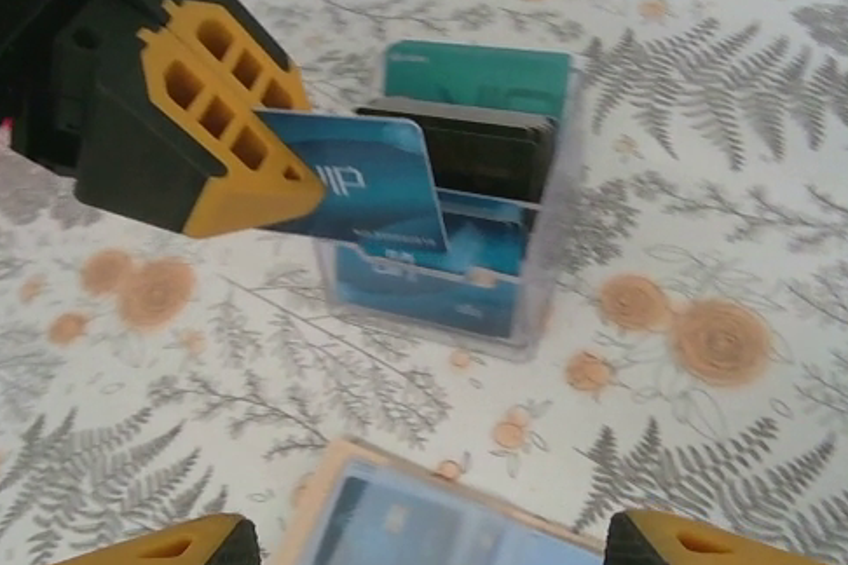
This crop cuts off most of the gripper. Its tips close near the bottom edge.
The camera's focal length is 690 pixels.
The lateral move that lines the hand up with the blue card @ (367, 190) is 1.9 cm to the left.
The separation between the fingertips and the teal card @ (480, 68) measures 26.2 cm.
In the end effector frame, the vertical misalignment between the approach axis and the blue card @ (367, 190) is 1.0 cm up.
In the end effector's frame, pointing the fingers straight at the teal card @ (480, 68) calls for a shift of 2.3 cm to the right and 2.7 cm up.
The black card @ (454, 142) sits 23.5 cm from the gripper's fingertips.
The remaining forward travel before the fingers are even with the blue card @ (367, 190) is 12.7 cm.
